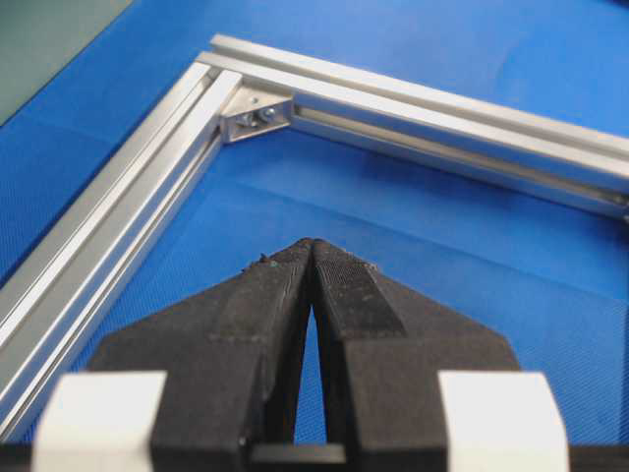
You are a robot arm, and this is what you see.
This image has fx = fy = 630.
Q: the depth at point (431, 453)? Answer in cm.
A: 6.2 cm
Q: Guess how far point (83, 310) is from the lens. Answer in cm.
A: 25.0 cm
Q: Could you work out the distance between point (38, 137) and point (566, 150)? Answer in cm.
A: 26.5 cm
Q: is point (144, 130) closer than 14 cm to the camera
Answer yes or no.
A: no
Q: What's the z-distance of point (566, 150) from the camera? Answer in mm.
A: 289 mm
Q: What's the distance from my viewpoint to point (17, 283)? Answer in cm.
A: 24.4 cm
